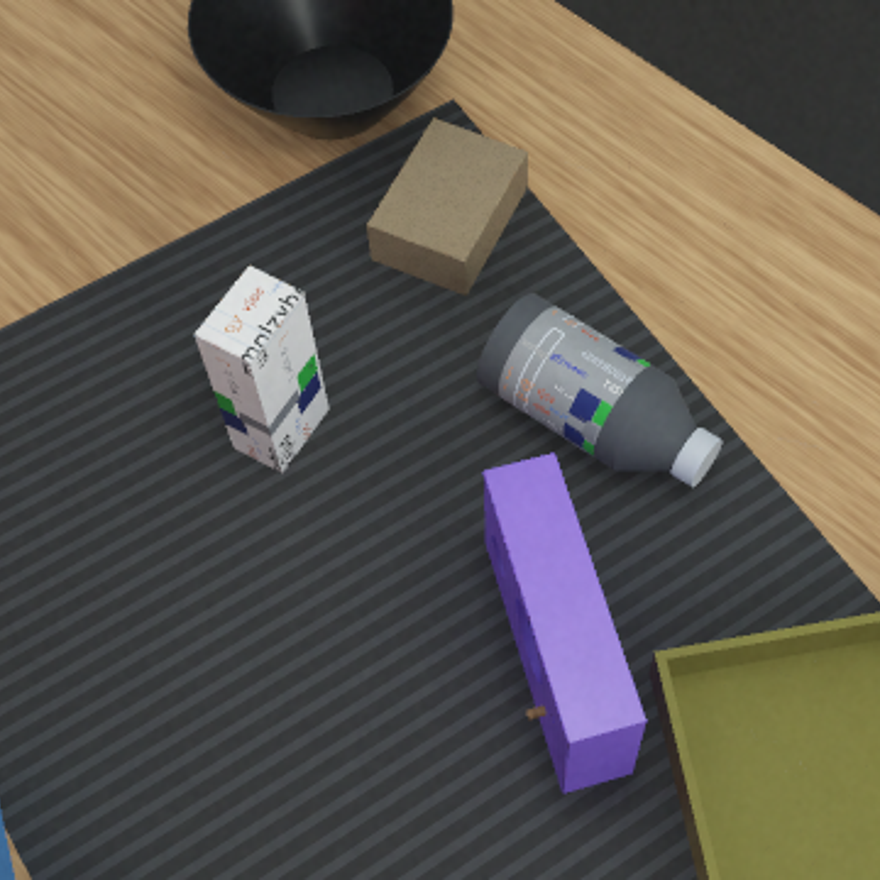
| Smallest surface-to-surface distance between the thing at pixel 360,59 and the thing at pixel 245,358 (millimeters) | 139 mm |
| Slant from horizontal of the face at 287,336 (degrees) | 89° |
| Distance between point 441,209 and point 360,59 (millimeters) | 160 mm |
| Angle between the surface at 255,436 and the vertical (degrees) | 0° |
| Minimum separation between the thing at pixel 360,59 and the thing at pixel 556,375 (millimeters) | 147 mm |
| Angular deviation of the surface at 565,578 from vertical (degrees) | 90° |
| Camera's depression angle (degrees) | 62° |
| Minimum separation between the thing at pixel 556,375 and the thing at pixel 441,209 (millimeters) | 49 mm |
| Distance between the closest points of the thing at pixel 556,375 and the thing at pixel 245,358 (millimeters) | 84 mm |
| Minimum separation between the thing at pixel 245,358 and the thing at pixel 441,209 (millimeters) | 99 mm |
